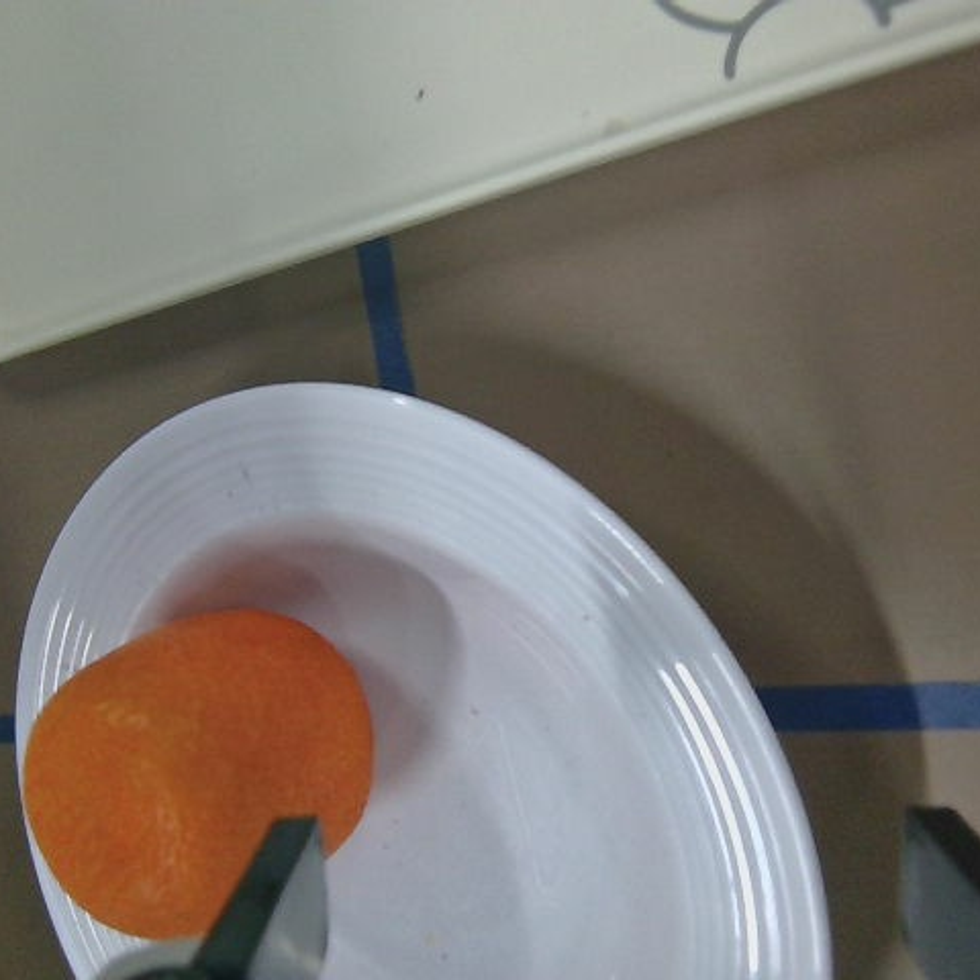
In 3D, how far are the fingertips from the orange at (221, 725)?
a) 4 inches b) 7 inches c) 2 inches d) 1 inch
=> a)
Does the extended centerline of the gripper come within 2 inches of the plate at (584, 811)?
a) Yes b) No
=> a)
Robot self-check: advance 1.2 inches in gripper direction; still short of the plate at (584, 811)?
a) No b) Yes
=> b)
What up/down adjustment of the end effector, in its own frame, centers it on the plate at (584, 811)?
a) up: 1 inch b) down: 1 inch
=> b)
